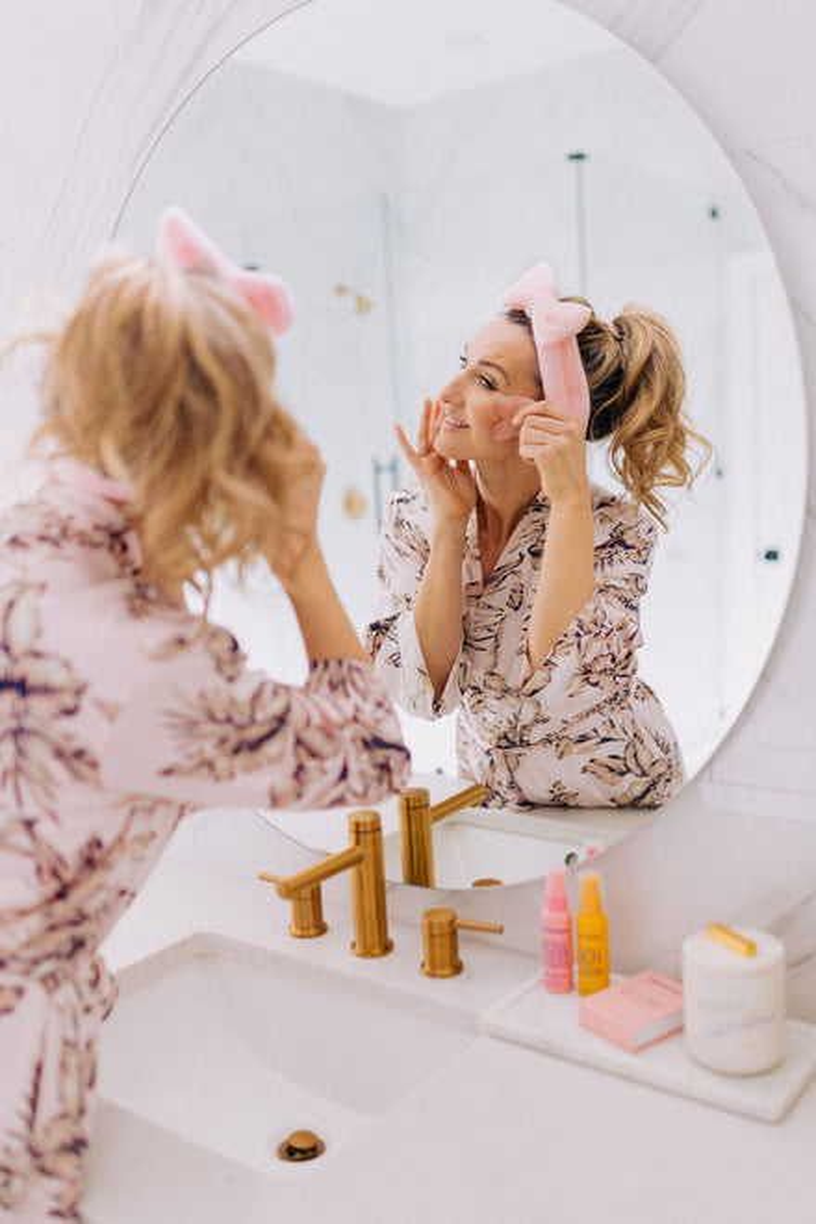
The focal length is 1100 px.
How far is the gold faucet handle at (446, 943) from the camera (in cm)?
111.6
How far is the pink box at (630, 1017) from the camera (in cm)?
98.3
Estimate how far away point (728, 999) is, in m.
0.90
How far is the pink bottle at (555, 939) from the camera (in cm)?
105.2
